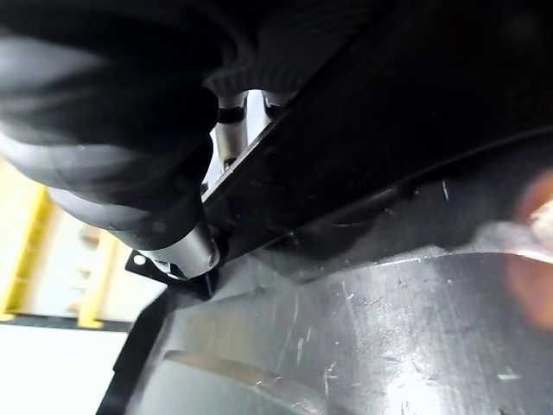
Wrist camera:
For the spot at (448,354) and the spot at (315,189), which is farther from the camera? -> spot at (315,189)
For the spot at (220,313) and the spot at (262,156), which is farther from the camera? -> spot at (220,313)
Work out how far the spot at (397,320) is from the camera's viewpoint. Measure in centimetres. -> 8.4
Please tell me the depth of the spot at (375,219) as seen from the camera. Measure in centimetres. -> 9.7
